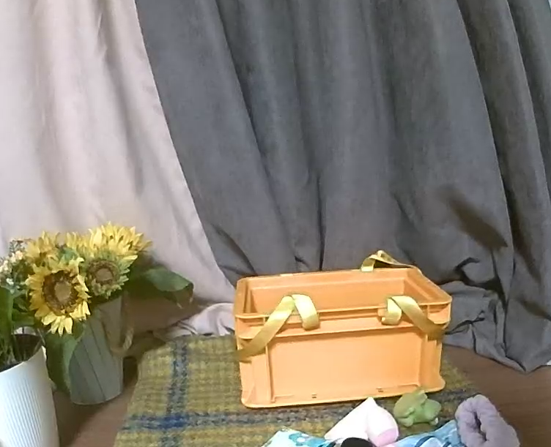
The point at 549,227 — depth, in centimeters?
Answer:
I'd estimate 58.4 centimeters.
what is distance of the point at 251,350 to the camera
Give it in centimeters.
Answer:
I'd say 55.7 centimeters.
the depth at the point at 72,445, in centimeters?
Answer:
The depth is 50.3 centimeters.
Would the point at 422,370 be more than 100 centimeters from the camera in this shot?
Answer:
No
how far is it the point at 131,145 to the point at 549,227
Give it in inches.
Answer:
Around 26.6 inches, point to point.
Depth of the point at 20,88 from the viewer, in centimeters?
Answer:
Estimated at 66.9 centimeters.
